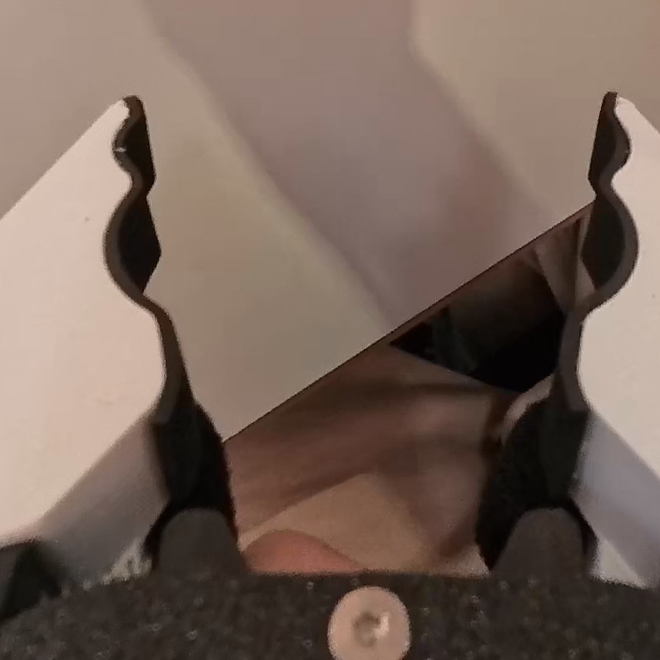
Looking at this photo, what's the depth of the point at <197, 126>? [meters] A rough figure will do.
0.22
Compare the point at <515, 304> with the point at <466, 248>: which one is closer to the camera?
point at <466, 248>
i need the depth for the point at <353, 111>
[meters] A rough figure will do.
0.23
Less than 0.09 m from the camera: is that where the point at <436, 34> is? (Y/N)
N
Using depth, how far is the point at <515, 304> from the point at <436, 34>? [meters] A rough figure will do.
0.13
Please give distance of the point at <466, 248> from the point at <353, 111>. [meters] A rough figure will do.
0.06
